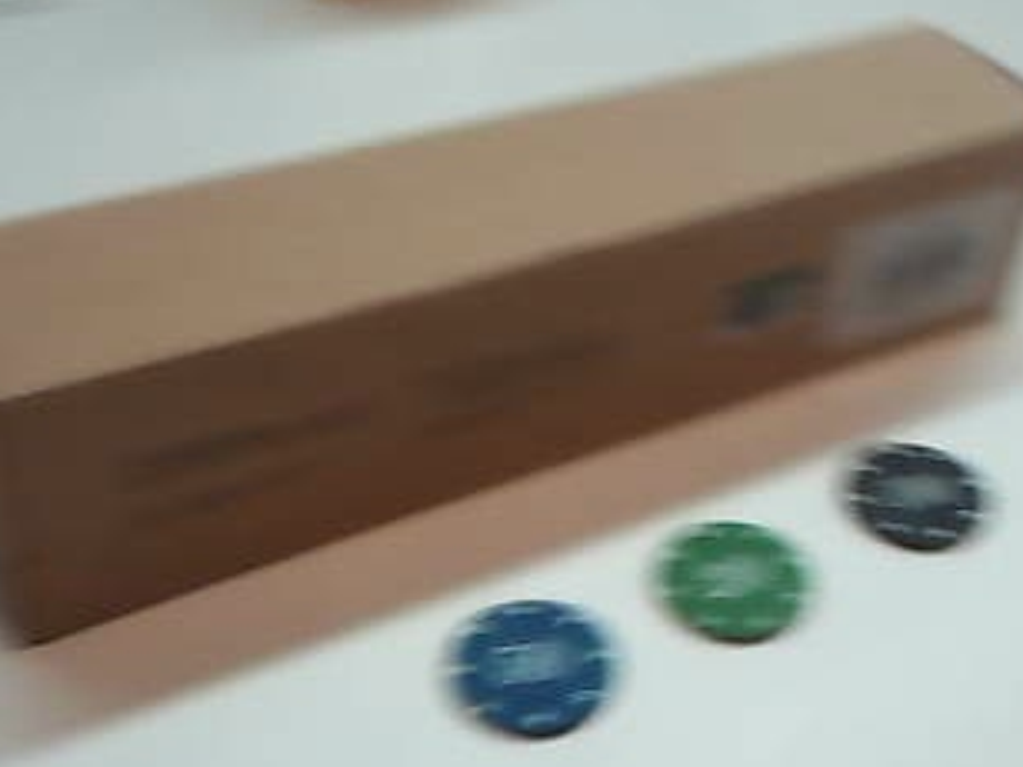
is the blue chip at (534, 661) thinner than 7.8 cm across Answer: yes
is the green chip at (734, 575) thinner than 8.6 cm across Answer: yes
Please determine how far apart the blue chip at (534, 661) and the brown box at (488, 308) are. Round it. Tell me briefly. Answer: Somewhere around 8 cm.
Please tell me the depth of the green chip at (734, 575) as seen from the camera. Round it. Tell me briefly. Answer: Approximately 37 cm.
